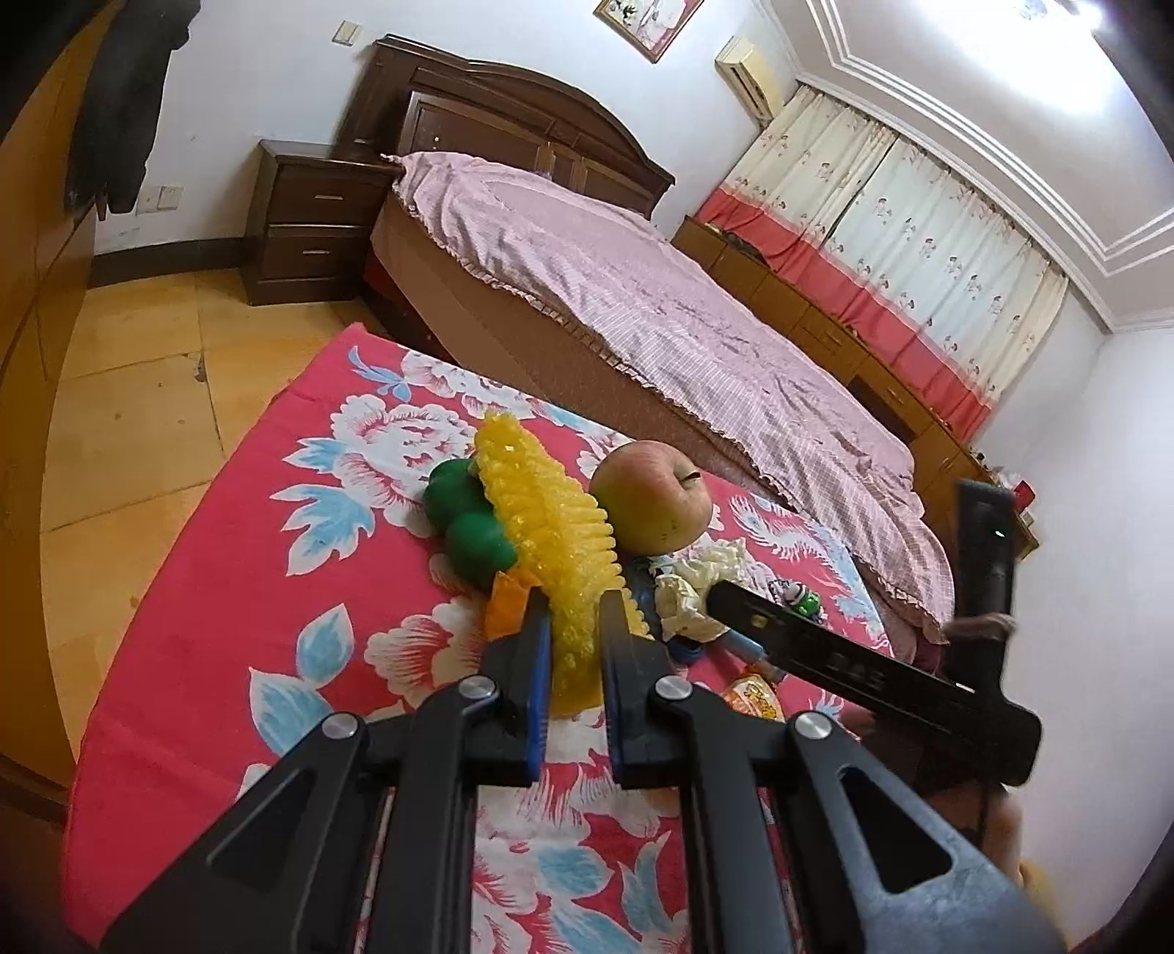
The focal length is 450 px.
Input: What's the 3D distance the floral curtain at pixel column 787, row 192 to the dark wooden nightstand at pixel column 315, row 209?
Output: 312.2 cm
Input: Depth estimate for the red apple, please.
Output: 24.2 cm
